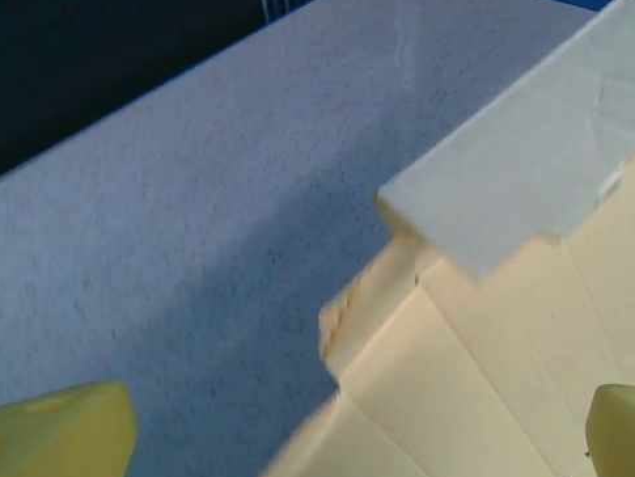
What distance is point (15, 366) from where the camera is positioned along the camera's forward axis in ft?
1.123

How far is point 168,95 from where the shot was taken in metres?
0.536

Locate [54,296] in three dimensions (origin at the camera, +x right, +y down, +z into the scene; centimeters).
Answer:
(-18.7, 4.1, 37.7)

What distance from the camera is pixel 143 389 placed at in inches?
12.68

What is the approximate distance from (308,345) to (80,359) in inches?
5.82

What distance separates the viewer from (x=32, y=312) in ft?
1.211

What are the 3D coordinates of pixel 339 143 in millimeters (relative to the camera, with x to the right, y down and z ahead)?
(20, -86, 458)

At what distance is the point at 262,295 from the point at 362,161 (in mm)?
153

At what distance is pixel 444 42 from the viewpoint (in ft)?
1.827

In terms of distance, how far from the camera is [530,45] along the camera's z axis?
540 millimetres

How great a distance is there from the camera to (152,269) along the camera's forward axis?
1.259ft

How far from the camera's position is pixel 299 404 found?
305 millimetres

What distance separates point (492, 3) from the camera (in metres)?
0.610

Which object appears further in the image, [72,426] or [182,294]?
[182,294]

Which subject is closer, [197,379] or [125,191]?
[197,379]

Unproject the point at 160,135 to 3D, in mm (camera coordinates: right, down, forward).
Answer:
(-148, -98, 491)

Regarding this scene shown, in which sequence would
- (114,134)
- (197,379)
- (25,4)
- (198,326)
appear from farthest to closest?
(114,134), (25,4), (198,326), (197,379)

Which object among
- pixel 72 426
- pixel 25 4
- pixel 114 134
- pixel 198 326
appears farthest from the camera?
pixel 114 134

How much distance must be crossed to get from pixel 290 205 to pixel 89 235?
15.9 cm

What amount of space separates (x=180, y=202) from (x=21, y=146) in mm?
188

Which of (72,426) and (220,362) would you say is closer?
(72,426)

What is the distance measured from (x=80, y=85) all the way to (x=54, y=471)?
508mm

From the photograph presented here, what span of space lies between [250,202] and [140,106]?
7.63 inches
